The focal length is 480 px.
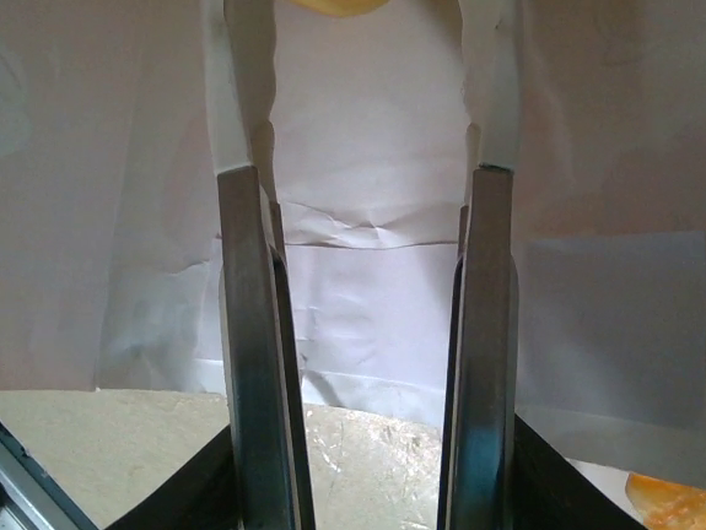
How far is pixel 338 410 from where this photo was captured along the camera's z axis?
217mm

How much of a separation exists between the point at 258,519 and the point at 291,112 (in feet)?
0.56

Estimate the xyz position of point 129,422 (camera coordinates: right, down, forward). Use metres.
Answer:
(-0.118, 0.083, 0.255)

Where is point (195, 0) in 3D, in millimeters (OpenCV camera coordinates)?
(-68, -115, 210)

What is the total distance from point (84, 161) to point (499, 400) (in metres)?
0.24

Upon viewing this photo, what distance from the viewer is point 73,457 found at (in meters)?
0.27

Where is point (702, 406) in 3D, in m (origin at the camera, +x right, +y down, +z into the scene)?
(0.114, 0.046, 0.152)

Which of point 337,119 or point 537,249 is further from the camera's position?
point 337,119

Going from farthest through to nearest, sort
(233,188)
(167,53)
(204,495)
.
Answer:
1. (167,53)
2. (233,188)
3. (204,495)

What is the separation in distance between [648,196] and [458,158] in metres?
0.07

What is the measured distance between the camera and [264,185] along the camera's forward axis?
0.09 meters

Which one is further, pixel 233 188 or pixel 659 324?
pixel 659 324

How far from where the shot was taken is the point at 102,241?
24.8 centimetres

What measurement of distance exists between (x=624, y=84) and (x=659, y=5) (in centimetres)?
2.8

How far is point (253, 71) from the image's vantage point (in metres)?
0.09

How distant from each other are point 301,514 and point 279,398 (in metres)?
0.02

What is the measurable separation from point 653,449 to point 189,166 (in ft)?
0.71

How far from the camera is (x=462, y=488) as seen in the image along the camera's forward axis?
71 mm

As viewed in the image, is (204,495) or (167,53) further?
(167,53)

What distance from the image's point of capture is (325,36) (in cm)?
19.8

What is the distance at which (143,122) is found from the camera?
0.23m

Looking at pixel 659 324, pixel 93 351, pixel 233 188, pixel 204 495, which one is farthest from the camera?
pixel 93 351

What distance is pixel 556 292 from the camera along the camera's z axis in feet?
0.56
